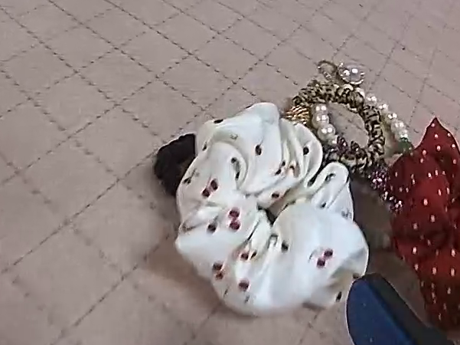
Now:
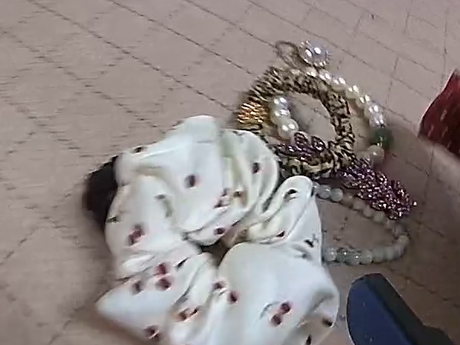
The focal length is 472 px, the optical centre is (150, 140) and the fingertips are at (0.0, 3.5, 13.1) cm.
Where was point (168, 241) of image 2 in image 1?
[235, 197]
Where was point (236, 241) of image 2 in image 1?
[287, 206]
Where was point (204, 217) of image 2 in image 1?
[265, 182]
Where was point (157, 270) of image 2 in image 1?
[229, 215]
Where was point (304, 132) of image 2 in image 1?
[339, 136]
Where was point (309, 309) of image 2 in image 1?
[345, 260]
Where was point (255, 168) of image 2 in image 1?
[305, 150]
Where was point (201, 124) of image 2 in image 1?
[266, 109]
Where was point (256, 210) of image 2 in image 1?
[304, 184]
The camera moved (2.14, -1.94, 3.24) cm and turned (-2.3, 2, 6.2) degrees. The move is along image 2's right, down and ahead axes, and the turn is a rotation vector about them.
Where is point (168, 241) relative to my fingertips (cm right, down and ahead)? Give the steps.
Match in image 1: (235, 197)
Lens distortion: small
Without the rotation = (235, 197) rotated by (2.3, -2, -6.2) degrees = (222, 169)
Shift in y = 169 - 241 = -72 px
Pixels from centre = 169 - 140 = 29 px
Depth = (focal length · move down - pixels from centre · move ahead) / shift = (472 · (-1.94) - 29 · 3.24) / (-72) = (-915.68 - 93.96) / (-72) = -1009.64 / (-72) = 14.0 cm
Right of the camera = (x - centre x) · depth / focal length = (168 - 150) · 14.0 / 472 = 0.5 cm
Down from the camera = (y - centre y) · depth / focal length = (241 - 140) · 14.0 / 472 = 3.0 cm
Offset = (right, down, depth) - fingertips = (0.5, 3.0, 14.0) - (0.0, 3.5, 13.1) = (0.5, -0.5, 0.9) cm
If I closed now, would that point be between the fingertips? maybe
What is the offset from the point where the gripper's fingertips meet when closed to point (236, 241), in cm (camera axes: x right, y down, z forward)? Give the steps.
Match in image 1: (287, 206)
Lens distortion: small
Without the rotation = (287, 206) rotated by (2.3, -2, -6.2) degrees = (274, 172)
Shift in y = 172 - 241 = -69 px
Pixels from centre = 172 - 140 = 32 px
Depth = (focal length · move down - pixels from centre · move ahead) / shift = (472 · (-1.94) - 32 · 3.24) / (-69) = (-915.68 - 103.68) / (-69) = -1019.36 / (-69) = 14.8 cm
Right of the camera ≈ 2.8 cm
Down from the camera ≈ 3.3 cm
Offset = (right, down, depth) - fingertips = (2.8, 3.3, 14.8) - (0.0, 3.5, 13.1) = (2.8, -0.2, 1.7) cm
If I closed now, would that point be between the fingertips? no
